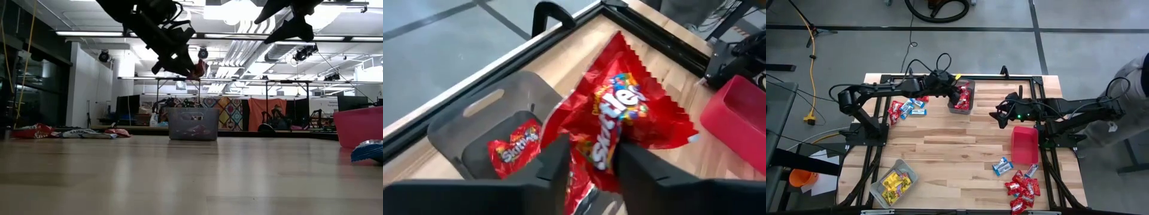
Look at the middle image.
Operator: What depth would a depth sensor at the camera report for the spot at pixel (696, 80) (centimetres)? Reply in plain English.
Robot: The spot at pixel (696, 80) lies at roughly 46.7 cm from the camera.
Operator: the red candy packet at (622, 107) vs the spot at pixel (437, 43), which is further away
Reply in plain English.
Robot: Between the red candy packet at (622, 107) and the spot at pixel (437, 43), the greater distance from the camera belongs to the spot at pixel (437, 43).
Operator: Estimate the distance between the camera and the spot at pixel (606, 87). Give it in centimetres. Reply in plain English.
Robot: The estimated depth of the spot at pixel (606, 87) from the camera is 9.7 cm.
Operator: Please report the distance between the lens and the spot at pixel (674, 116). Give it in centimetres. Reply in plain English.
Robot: The camera is separated from the spot at pixel (674, 116) by 9.5 cm.
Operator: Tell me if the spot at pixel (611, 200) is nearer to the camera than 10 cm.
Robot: No
